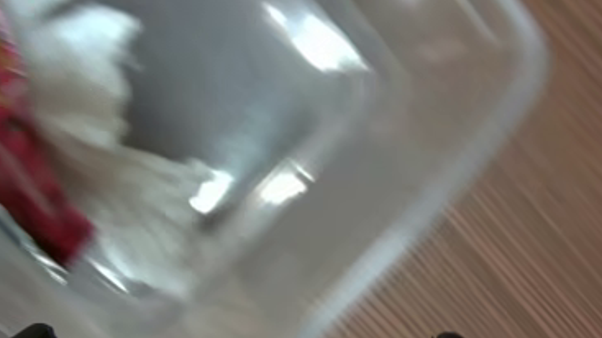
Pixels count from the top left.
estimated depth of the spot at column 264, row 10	0.249 metres
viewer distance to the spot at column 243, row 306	0.262 metres
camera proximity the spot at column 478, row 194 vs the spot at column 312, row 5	The spot at column 312, row 5
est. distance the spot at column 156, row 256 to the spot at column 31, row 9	0.114 metres
